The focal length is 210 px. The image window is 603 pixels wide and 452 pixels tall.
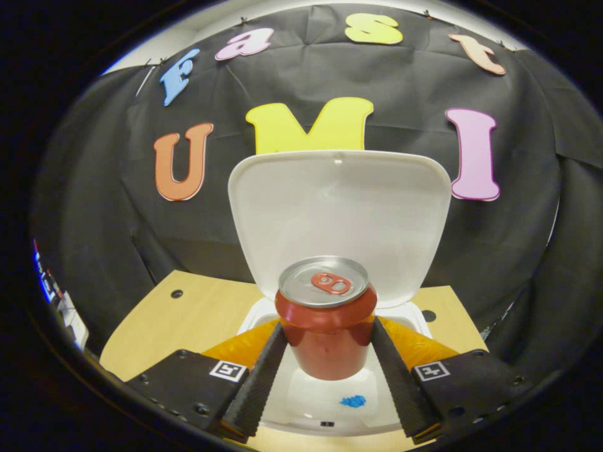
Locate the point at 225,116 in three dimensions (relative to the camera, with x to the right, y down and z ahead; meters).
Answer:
(-0.258, -0.392, 0.517)

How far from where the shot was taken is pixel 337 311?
95 millimetres

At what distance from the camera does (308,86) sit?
43.3 cm

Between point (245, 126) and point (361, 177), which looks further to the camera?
point (245, 126)

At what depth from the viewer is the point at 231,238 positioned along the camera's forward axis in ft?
2.104

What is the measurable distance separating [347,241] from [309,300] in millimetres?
94

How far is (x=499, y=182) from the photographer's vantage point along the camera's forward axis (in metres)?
0.343

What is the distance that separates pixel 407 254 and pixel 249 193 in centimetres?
16.1

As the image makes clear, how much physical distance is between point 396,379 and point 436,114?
609mm

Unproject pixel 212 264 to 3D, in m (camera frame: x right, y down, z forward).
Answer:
(-0.347, 0.162, 0.708)

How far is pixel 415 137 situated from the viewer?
41.2 cm

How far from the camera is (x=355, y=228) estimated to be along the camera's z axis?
172mm

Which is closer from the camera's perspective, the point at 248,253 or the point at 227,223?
the point at 248,253

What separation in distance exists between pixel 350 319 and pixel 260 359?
54mm

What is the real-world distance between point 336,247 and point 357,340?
10.2 cm

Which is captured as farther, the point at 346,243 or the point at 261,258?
the point at 261,258

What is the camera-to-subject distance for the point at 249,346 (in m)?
0.095

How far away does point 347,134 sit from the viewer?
460 mm

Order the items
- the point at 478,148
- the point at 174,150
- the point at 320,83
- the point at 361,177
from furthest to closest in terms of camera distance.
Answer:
the point at 174,150, the point at 320,83, the point at 478,148, the point at 361,177

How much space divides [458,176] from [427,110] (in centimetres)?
22.2

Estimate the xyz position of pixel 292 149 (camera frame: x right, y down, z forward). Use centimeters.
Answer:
(-3.0, -23.3, 50.8)

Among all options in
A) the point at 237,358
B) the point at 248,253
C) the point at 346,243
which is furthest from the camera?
the point at 248,253

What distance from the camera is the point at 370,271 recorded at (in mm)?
192
